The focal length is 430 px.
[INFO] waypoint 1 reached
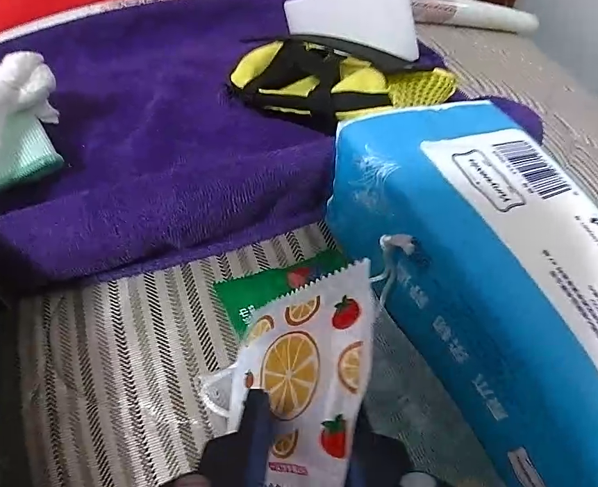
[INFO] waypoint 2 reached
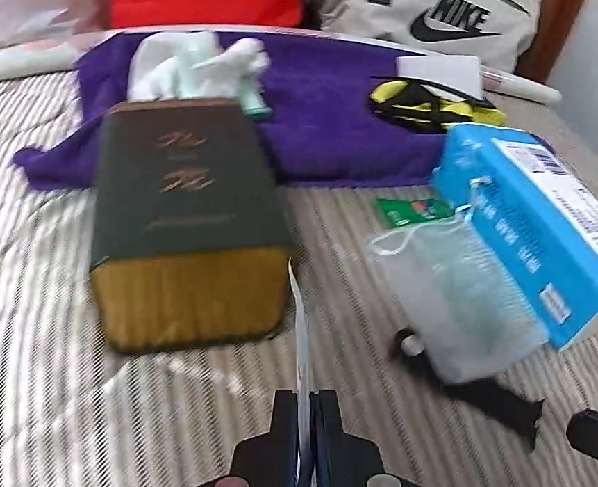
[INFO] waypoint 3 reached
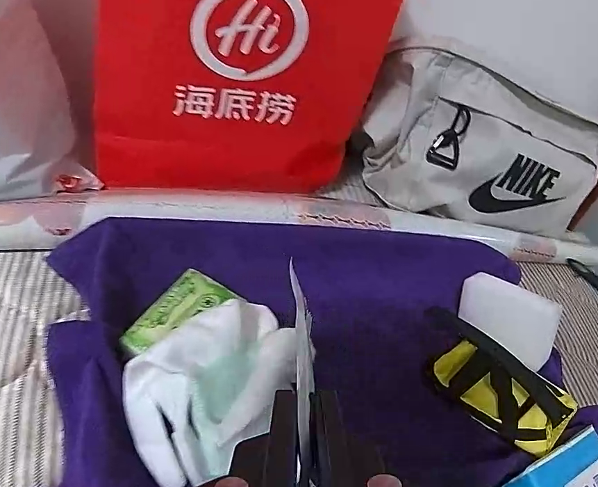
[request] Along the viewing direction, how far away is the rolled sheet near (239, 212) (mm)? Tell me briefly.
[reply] Around 315mm.
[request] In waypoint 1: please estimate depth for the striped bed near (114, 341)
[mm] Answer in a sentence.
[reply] That's 148mm.
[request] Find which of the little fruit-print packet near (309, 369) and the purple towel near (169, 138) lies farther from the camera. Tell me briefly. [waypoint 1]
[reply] Looks like the purple towel.
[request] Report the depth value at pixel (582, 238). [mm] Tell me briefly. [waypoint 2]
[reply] Looks like 204mm.
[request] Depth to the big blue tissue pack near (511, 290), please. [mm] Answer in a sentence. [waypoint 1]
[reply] It's roughly 109mm from the lens.
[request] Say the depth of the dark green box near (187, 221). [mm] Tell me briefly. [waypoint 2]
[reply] 150mm.
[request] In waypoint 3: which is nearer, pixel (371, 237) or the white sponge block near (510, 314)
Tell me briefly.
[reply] The white sponge block near (510, 314), it seems.
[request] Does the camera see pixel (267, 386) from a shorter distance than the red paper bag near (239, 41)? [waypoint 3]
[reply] Yes.
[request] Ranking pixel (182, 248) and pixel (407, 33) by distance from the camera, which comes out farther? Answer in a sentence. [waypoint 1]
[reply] Pixel (407, 33) is the more distant one.
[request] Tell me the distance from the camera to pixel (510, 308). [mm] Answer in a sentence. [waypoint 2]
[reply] The depth is 226mm.
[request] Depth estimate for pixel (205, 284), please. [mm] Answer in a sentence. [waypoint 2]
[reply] Pixel (205, 284) sits about 154mm away.
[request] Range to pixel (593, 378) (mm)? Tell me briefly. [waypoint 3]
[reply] Depth: 349mm.
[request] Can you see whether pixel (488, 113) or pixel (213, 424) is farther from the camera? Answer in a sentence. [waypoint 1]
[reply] That would be pixel (488, 113).
